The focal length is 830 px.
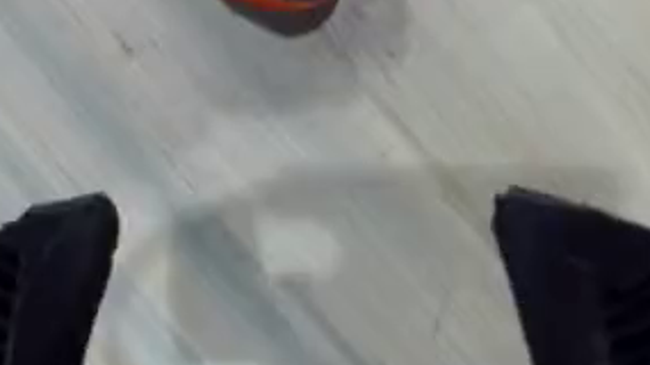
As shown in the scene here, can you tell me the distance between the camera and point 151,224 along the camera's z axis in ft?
1.327

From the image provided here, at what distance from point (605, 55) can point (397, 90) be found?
0.332 feet

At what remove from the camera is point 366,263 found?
0.409 m

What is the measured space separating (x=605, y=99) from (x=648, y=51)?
0.031 metres

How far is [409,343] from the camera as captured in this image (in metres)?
0.412

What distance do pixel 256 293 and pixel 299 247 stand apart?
31 millimetres

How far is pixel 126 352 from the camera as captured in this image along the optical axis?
16.10 inches

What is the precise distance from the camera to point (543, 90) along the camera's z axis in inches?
15.94

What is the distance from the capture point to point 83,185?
0.402m

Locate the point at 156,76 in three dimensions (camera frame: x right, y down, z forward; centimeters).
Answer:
(-8.2, -5.1, 39.9)

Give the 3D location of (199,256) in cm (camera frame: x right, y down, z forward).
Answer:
(-6.1, 3.6, 40.6)

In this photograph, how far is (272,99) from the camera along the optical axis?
402 millimetres

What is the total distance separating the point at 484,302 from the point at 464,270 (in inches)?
0.73

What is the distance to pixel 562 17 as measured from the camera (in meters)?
0.402

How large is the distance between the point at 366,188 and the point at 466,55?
80 mm

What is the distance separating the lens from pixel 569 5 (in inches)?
15.83

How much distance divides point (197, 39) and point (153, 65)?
0.024 m

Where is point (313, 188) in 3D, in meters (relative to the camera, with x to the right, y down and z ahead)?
(-0.006, 0.003, 0.405)
